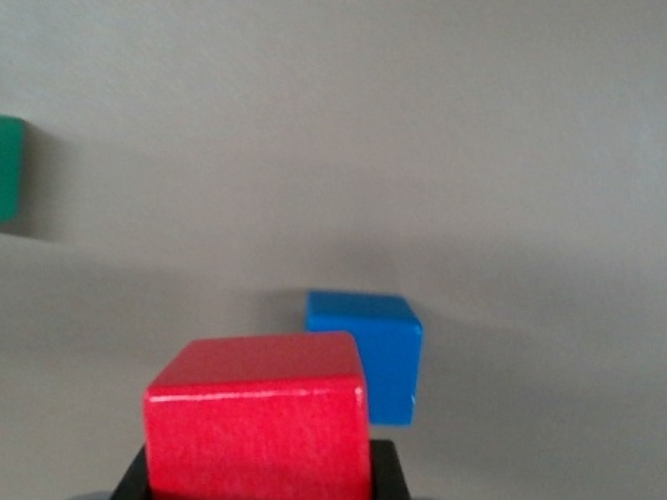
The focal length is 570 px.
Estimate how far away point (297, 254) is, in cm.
28.8
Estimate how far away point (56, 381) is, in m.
0.301
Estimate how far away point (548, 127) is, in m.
0.276
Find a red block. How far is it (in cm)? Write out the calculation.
Pixel: (258, 459)
Endpoints: (148, 469), (370, 459)
Size in pixels = √((370 − 148)² + (469 − 459)²) = 222 px
Actual size ≈ 5.0 cm
Distance from the camera = focal length × actual size ÷ size in pixels = 570 × 5.0 ÷ 222 = 12.8 cm
